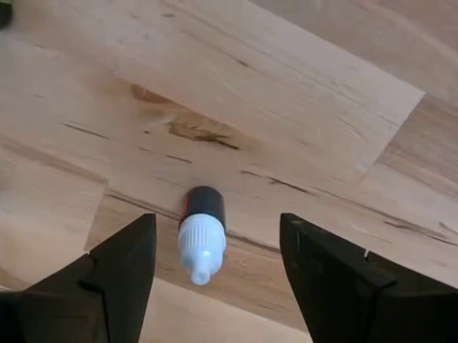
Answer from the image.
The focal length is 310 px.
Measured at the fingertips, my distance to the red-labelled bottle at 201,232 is 8 mm.
